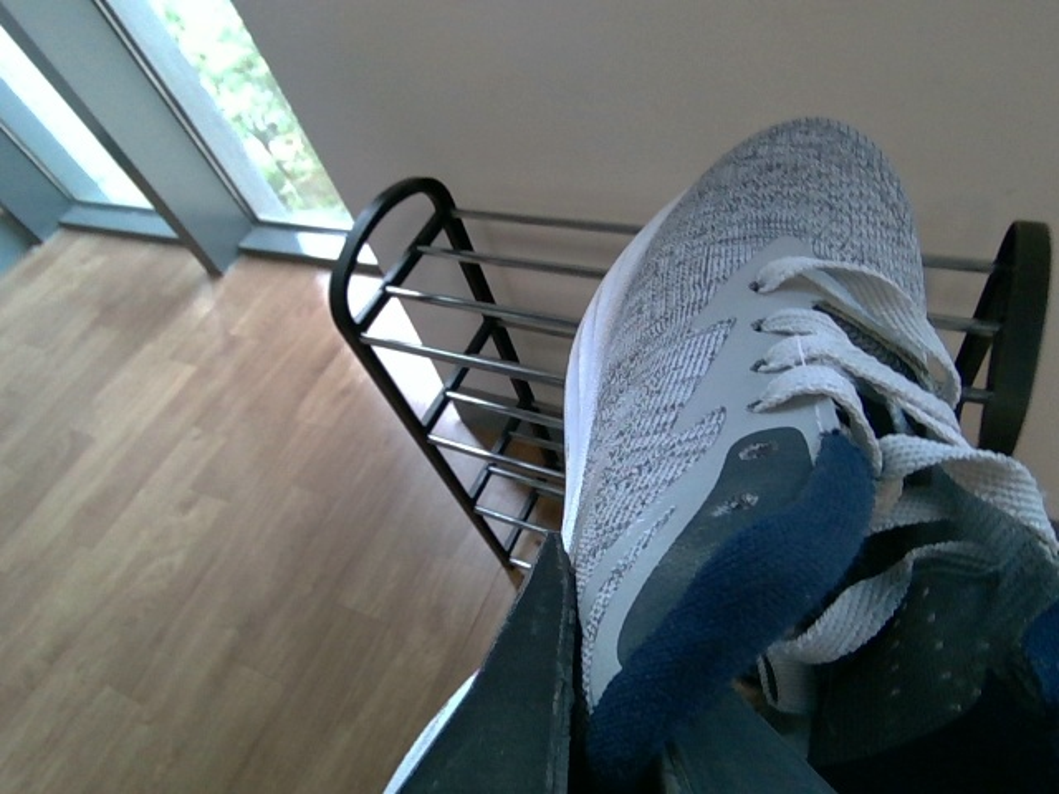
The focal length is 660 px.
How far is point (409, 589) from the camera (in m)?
1.025
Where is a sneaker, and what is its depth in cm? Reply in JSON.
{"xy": [766, 442], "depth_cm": 8.4}
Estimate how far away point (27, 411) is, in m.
1.574
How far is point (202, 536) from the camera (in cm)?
119.4
